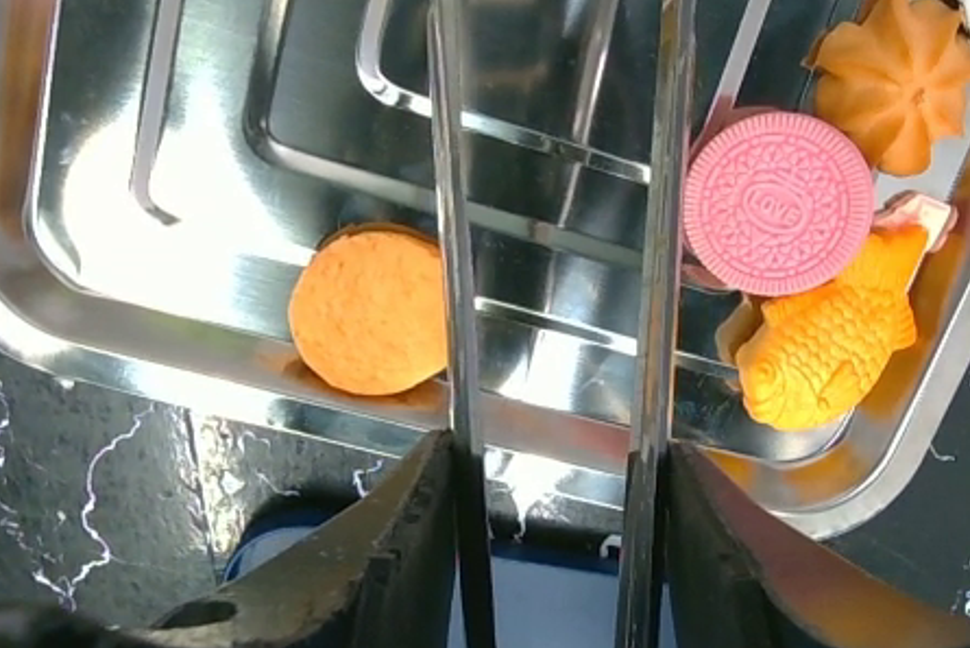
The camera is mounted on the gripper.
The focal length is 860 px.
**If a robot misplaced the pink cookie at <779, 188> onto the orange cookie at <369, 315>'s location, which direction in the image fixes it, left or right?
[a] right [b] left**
[a] right

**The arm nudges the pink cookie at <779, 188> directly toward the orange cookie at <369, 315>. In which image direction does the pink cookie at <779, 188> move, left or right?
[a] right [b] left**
[b] left

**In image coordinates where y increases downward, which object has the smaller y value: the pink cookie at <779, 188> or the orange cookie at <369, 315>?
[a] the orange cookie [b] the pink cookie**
[b] the pink cookie

